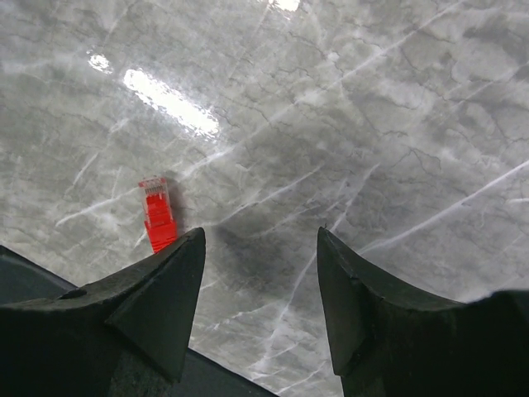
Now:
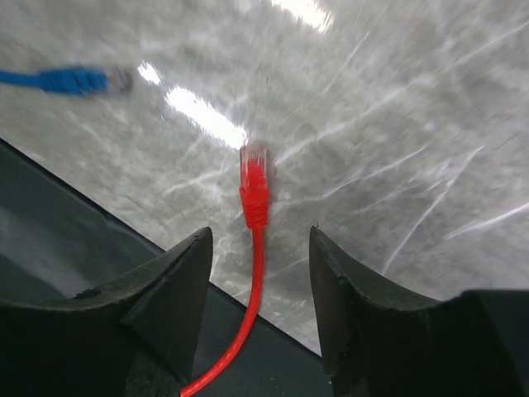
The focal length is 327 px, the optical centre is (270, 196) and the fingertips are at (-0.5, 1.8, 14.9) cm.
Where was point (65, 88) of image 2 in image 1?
out of view
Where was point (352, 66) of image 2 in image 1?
[233, 84]
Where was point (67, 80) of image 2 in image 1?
out of view
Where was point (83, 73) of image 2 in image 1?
out of view
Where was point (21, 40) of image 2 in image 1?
out of view
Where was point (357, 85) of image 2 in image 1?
[241, 104]
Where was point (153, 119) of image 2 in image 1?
[31, 147]
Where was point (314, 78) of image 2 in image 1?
[195, 99]
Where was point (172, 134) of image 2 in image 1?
[55, 162]
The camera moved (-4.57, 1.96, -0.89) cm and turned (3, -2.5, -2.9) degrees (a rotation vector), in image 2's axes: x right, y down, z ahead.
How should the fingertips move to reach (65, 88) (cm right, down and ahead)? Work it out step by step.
Match in image 1: out of view, so can't triangulate
Depth ≈ 16.8 cm
Right of the camera ≈ -10.7 cm
Down from the camera ≈ -5.6 cm
Offset = (right, down, depth) - fingertips = (-10.7, -5.6, 16.8) - (-0.5, 1.8, 14.9) = (-10.2, -7.4, 1.9) cm
Between the fingers? no
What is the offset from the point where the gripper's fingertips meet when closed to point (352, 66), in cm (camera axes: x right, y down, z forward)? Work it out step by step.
Match in image 1: (233, 84)
Lens distortion: small
Without the rotation = (233, 84) rotated by (-3, 2.5, 2.9) degrees = (253, 102)
Shift in x = 253 - 352 = -99 px
Pixels from centre = 253 - 270 = -17 px
Depth = (focal length * move right - pixels from centre * move ahead) / shift = (327 * (-4.57) - (-17) * (-0.89)) / (-99) = (-1494.39 - 15.13) / (-99) = -1509.52 / (-99) = 15.2 cm
Right of the camera = (x - centre x) * depth / focal length = (352 - 270) * 15.2 / 327 = 3.8 cm
Down from the camera = (y - centre y) * depth / focal length = (66 - 196) * 15.2 / 327 = -6.0 cm
Offset = (right, down, depth) - fingertips = (3.8, -6.0, 15.2) - (-0.5, 1.8, 14.9) = (4.3, -7.8, 0.3) cm
Between the fingers? no
